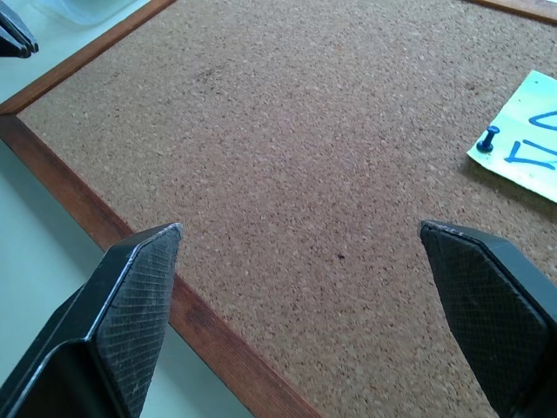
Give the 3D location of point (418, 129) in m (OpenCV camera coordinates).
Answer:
(0.078, -0.043, 0.185)

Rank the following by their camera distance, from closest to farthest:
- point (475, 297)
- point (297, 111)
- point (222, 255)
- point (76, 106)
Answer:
1. point (475, 297)
2. point (222, 255)
3. point (297, 111)
4. point (76, 106)

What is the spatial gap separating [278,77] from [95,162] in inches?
4.98

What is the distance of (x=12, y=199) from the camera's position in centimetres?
21.0

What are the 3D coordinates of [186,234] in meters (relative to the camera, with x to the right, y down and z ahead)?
(-0.044, 0.013, 0.174)

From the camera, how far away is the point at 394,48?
219mm

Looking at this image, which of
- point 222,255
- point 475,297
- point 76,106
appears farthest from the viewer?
point 76,106

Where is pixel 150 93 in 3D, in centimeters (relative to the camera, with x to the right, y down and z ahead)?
(-8.4, -7.9, 23.3)

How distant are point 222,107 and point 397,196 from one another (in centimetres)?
12.0

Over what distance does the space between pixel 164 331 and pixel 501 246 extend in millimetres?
81

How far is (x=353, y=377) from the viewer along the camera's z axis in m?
0.132

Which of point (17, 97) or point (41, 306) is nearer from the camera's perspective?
point (41, 306)

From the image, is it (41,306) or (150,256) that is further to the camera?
(41,306)

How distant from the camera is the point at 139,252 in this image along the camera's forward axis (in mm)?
76

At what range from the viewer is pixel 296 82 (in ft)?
0.712

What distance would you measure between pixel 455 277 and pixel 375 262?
0.226 ft

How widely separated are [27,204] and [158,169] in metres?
0.087

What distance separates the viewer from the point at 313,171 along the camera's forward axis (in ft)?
0.595

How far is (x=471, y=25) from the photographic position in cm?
21.9

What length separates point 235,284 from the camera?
15.7cm

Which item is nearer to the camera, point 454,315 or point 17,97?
point 454,315

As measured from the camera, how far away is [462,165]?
0.170 metres

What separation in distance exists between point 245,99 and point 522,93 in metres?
0.157
